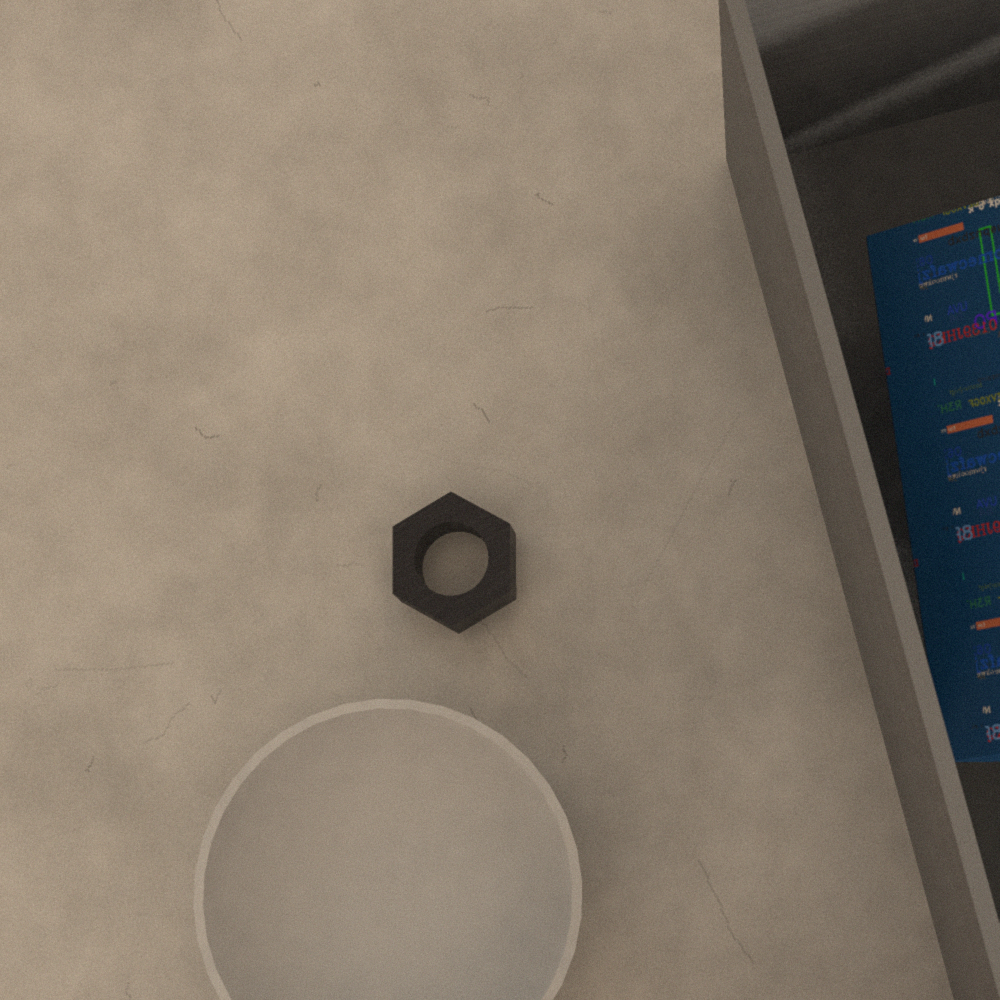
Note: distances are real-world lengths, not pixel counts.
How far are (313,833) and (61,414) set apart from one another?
17.0 centimetres

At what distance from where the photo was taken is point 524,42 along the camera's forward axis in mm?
871

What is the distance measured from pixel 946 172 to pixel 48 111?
0.311 metres

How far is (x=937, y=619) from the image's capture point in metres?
0.731

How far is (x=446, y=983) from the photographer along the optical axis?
2.666ft

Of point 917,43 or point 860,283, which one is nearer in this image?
point 917,43

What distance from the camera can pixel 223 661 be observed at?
0.844 metres

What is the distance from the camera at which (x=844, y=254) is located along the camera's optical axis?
84.3 cm

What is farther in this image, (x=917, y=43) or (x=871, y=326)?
(x=871, y=326)

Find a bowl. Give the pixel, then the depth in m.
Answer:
[388, 864], 0.822 m

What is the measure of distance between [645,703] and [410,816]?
85mm

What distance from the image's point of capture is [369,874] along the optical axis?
822 millimetres

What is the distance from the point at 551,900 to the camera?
0.797m

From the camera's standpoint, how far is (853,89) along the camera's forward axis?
80.1 cm

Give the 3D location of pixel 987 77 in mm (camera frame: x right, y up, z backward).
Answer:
(159, 137, -822)

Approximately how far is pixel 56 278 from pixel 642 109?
0.210 meters

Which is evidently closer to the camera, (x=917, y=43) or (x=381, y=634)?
(x=917, y=43)

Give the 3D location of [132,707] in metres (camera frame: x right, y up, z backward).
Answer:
(-0.123, -0.069, -0.844)
